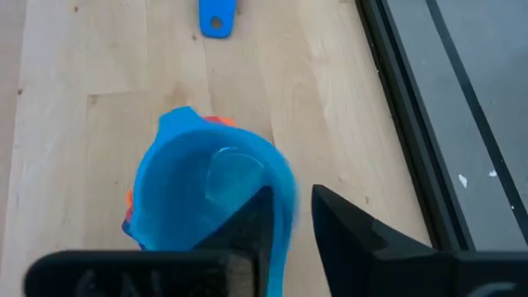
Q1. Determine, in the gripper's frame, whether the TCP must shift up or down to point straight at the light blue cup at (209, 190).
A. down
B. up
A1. A

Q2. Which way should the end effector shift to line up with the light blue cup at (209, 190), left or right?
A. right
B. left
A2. B

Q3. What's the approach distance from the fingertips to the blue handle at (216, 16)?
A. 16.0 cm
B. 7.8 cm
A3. A

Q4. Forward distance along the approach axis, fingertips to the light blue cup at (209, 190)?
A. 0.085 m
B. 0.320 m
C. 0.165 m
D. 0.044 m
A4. D

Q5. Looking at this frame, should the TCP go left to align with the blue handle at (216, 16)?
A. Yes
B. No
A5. A

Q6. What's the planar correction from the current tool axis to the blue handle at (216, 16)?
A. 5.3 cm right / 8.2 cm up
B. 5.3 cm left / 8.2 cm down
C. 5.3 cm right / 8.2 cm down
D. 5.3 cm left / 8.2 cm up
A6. D

